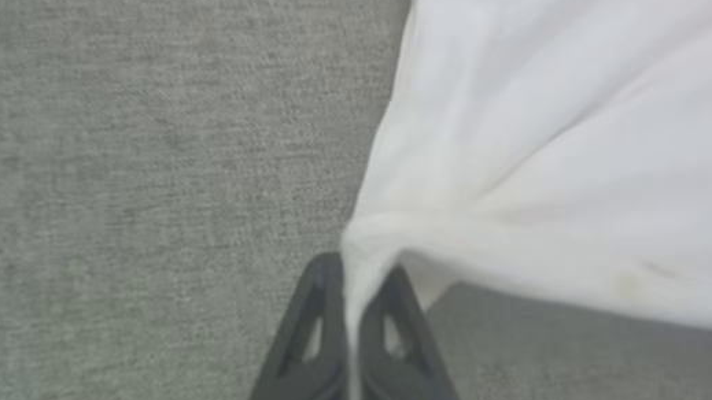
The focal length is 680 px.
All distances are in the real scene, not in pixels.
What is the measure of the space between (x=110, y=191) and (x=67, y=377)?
0.123 ft

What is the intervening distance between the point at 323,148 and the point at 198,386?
55 mm

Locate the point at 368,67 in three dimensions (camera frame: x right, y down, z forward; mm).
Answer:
(3, -30, 156)

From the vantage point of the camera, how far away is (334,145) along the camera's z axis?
0.484ft

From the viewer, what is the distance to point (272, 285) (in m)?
0.135

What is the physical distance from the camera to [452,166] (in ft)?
0.465

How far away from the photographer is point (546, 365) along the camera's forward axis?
0.136 meters

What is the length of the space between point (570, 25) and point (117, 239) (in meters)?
0.113

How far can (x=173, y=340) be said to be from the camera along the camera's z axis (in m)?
0.130

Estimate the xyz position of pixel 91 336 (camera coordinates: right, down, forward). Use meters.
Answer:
(-0.050, 0.026, 0.129)

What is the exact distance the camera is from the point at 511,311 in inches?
5.45

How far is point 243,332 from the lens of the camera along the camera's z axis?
132 mm

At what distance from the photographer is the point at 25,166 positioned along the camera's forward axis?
13.9cm

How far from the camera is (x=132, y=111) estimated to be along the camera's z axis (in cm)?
14.6

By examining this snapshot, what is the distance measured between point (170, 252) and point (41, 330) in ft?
0.090

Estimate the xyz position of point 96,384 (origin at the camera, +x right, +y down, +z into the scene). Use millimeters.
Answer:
(-48, 34, 126)

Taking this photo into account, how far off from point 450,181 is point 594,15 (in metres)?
0.060
